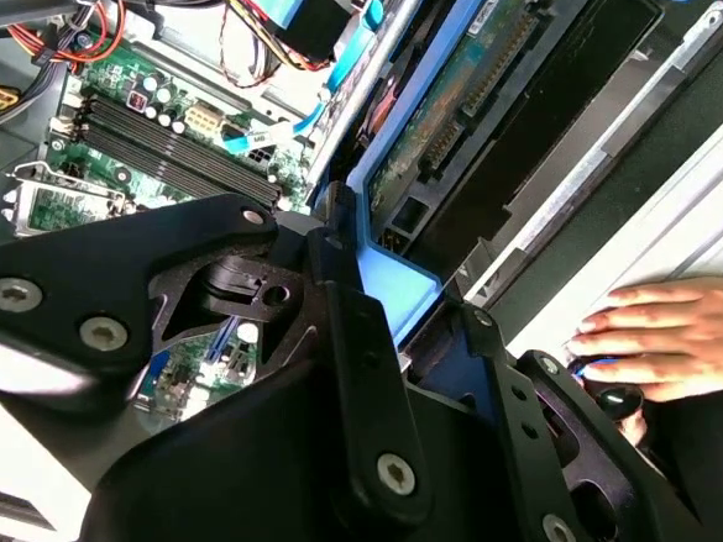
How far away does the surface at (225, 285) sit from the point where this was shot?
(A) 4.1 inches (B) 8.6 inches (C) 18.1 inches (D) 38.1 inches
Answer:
(A)
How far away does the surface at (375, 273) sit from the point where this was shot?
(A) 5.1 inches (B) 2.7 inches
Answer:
(A)
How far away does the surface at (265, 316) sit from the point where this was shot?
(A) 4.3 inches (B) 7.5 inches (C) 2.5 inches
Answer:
(A)
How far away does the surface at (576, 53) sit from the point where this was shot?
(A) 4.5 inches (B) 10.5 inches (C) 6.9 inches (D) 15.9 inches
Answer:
(A)
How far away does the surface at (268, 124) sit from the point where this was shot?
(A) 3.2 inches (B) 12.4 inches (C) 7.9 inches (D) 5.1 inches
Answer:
(B)
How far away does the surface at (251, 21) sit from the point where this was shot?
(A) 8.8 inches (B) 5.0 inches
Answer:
(A)
